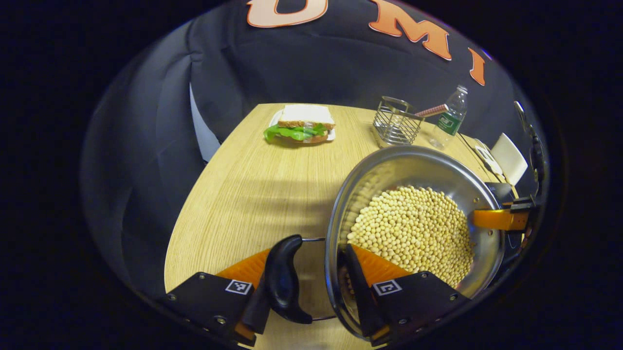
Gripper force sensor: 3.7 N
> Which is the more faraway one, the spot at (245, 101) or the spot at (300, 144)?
spot at (245, 101)
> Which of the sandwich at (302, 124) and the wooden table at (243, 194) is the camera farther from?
sandwich
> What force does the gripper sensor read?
The gripper force sensor reads 3.7 N.
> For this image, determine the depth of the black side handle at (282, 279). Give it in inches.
3.3
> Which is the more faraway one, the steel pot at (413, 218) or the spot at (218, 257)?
steel pot at (413, 218)
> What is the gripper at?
The pot's black side handle
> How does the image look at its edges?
Black, with a round fisheye border
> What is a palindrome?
A palindrome is a word or phrase that reads the same forwards and backwards.
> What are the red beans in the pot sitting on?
The beans in the pot are pale yellow, not red, and the pot is on a wooden table.
